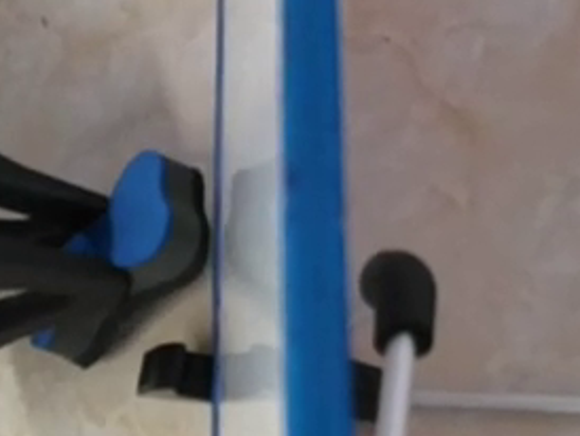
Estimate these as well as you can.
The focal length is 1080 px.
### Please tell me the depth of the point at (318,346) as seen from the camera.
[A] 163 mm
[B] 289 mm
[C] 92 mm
[C] 92 mm

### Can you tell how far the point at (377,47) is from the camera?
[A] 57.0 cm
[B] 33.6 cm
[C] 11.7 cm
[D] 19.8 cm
[B] 33.6 cm

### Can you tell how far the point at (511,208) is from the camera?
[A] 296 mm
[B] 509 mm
[A] 296 mm

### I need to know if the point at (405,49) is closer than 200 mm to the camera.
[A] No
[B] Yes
[A] No

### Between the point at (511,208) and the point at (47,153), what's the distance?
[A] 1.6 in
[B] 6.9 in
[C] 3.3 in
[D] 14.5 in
[B] 6.9 in

